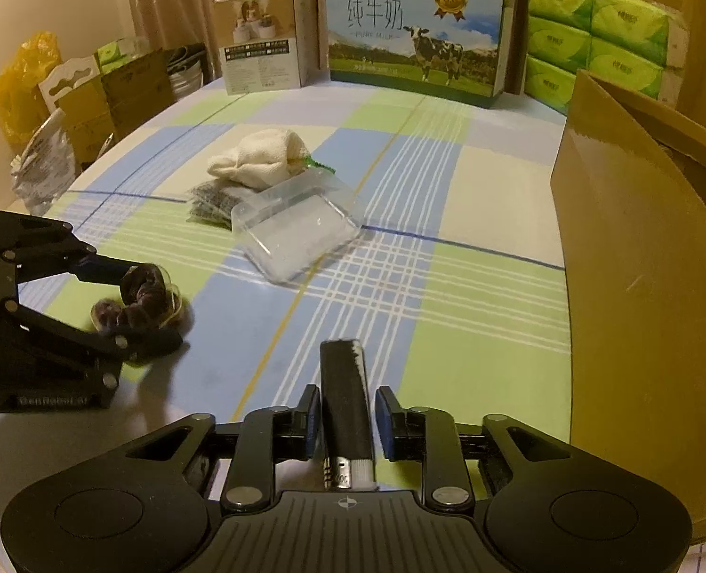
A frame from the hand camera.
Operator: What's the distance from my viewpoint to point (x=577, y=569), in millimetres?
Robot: 31 millimetres
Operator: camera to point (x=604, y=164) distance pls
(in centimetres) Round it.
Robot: 17 centimetres
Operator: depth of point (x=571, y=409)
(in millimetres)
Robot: 165 millimetres
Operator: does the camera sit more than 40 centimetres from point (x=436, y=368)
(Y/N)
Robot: N
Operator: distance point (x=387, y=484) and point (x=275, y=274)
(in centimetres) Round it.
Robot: 16 centimetres
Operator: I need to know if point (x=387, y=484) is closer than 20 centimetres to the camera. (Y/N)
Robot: Y
